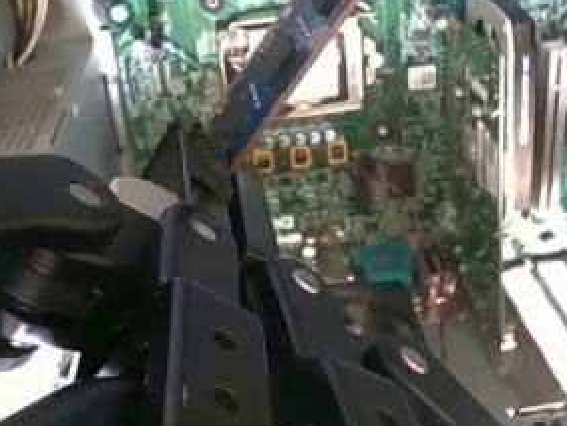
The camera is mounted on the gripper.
### Which one is more in the foreground, the spot at (103, 33) or the spot at (334, 368)? Tell me briefly.
Closer: the spot at (334, 368)

### Does the spot at (95, 326) or the spot at (352, 173) sit farther from the camera? Tell me briefly.
Farther: the spot at (352, 173)

### What is the distance between the camera and the spot at (437, 39)? Tell me briefly.
Roughly 38.4 cm.

### Range to the spot at (25, 296)? Tell me briefly.
Somewhere near 10.2 cm.

### Please tell me the depth of the spot at (463, 71) as seen from the camera. Answer in a sentence.
The depth is 36.2 cm.

